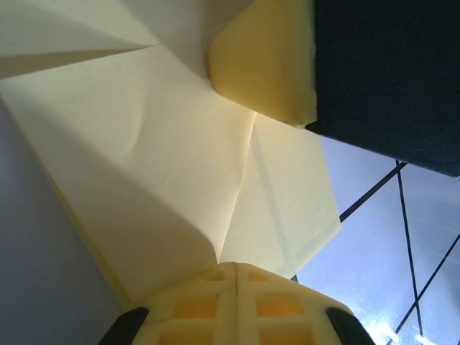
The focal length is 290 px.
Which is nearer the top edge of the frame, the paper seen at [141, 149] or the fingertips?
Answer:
the paper seen at [141, 149]
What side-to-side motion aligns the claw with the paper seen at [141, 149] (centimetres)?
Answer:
left 2.6
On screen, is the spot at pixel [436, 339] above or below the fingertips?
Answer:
below
